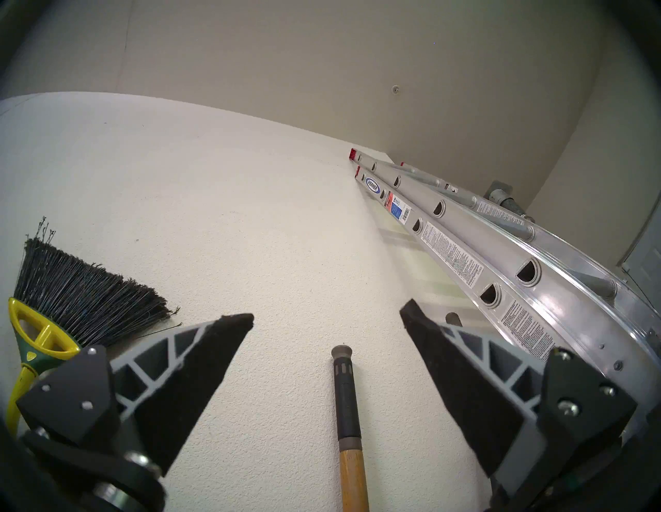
Prompt: Any idea how far the aluminium ladder at pixel 500,257 is from the spot at pixel 515,339?
Response: 14.9 cm

Prompt: Nearer to camera: the aluminium ladder at pixel 500,257, or the spot at pixel 402,134?
Response: The aluminium ladder at pixel 500,257

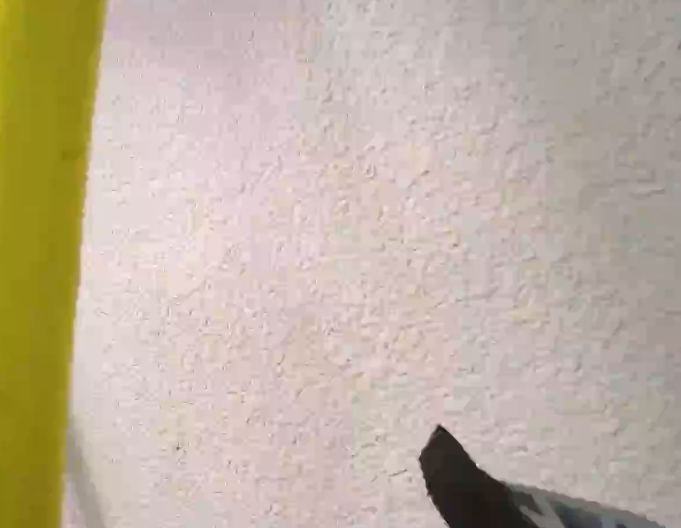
Prompt: Any idea how far the spot at pixel 507,73 is from the spot at pixel 346,292?
Response: 9.3 cm

Prompt: Nearer to camera: the spot at pixel 346,292, or the spot at pixel 197,25?
Response: The spot at pixel 346,292

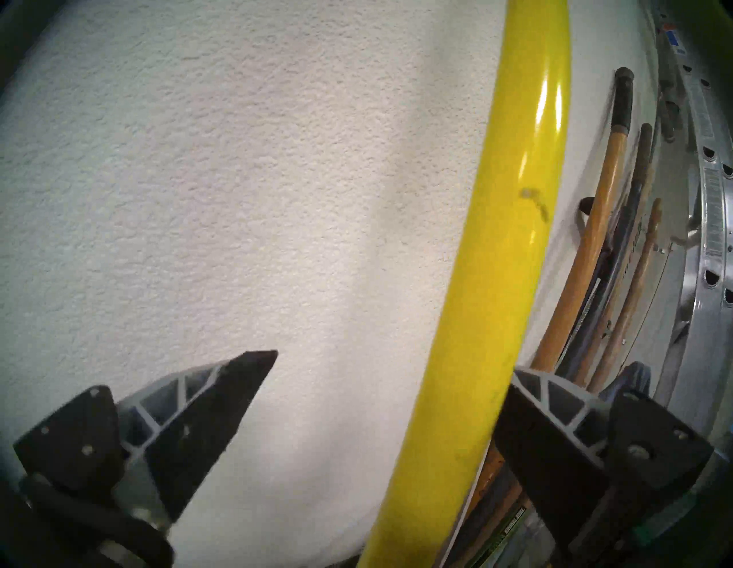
Prompt: Any idea how far the spot at pixel 606,389 is from the pole at pixel 511,238?
Response: 126.4 cm

Prompt: Nearer to camera: the spot at pixel 259,339, or the pole at pixel 511,238?
Response: The pole at pixel 511,238

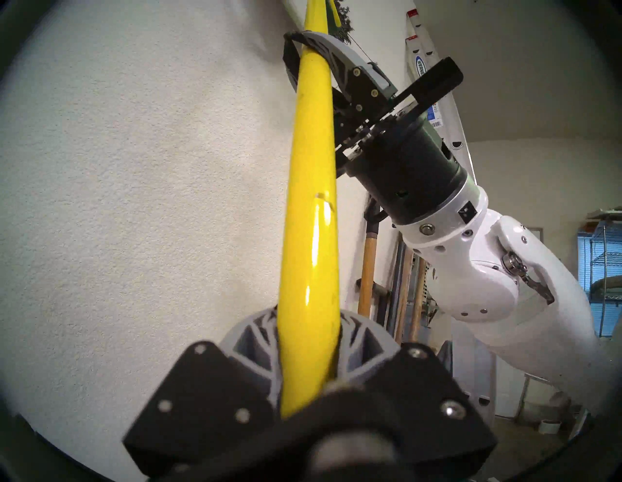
Prompt: Any idea how far the spot at pixel 519,146 is from the spot at pixel 82,175?
Response: 373.9 cm

Prompt: Nearer to camera: the spot at pixel 388,143, or the spot at pixel 519,146?
Response: The spot at pixel 388,143

